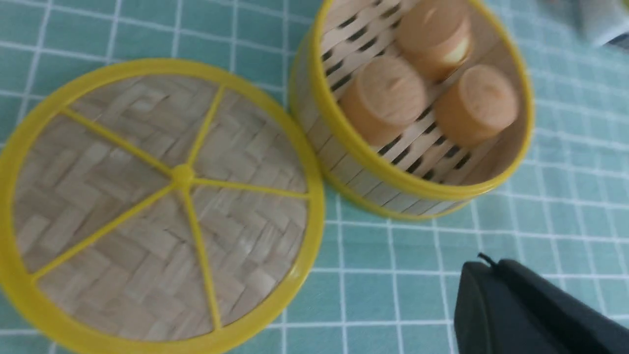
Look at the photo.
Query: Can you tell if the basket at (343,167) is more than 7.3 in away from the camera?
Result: Yes
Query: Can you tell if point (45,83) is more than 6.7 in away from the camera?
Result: Yes
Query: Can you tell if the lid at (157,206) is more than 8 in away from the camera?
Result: Yes
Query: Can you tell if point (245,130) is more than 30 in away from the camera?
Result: No
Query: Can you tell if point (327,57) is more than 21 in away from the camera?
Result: No
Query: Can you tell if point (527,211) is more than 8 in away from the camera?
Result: Yes
